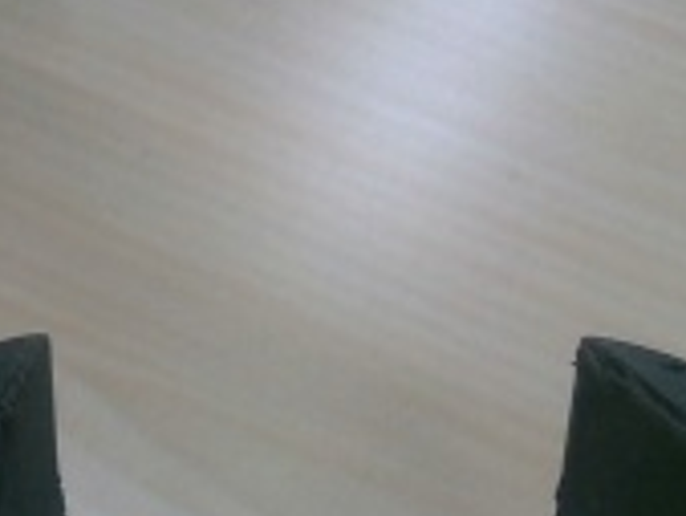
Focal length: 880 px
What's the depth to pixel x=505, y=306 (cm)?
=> About 21.9 centimetres from the camera.
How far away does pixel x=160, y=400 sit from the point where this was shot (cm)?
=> I'd estimate 17.9 centimetres.
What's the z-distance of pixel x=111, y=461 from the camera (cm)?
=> Approximately 16.8 centimetres.
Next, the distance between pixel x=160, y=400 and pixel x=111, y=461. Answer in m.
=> approx 0.017 metres
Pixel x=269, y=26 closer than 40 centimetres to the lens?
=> Yes
